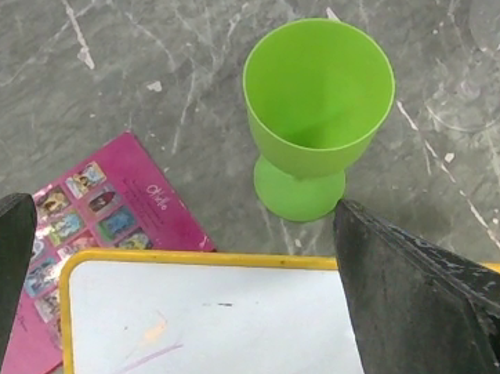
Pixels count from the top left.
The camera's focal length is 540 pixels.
[request] Which of the two, the pink booklet or the whiteboard near x=212, y=366, is further from the camera?
[reply] the pink booklet
[request] How much is the distance from the pink booklet near x=116, y=200 to the green cup near x=319, y=80?
[reply] 19.8cm
[request] What's the green cup's width?
[reply] 7.8cm
